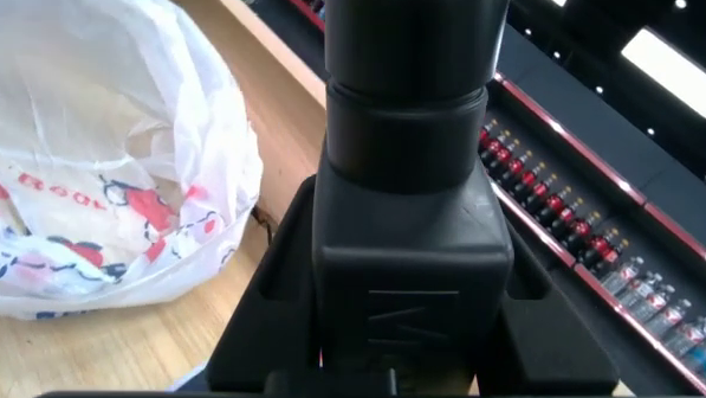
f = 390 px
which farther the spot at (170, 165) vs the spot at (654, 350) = spot at (654, 350)
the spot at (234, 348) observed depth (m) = 0.07
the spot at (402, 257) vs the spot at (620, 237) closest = spot at (402, 257)
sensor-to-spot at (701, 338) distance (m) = 1.54
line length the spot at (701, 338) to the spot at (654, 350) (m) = 0.18
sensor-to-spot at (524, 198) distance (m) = 1.74
